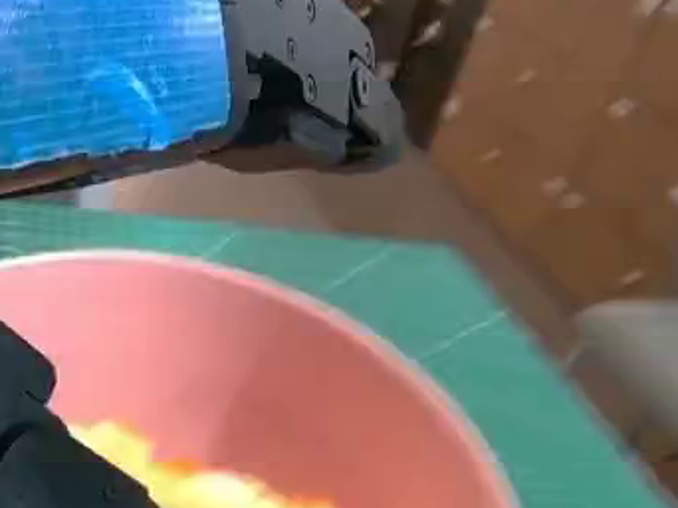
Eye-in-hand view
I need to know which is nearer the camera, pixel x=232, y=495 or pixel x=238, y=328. pixel x=232, y=495
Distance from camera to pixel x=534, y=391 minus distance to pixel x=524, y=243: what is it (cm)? -175
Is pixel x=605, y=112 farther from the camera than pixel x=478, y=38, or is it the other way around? pixel x=478, y=38
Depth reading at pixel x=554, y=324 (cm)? 196
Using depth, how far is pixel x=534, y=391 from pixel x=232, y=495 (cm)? 28
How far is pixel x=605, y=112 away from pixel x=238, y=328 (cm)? 189
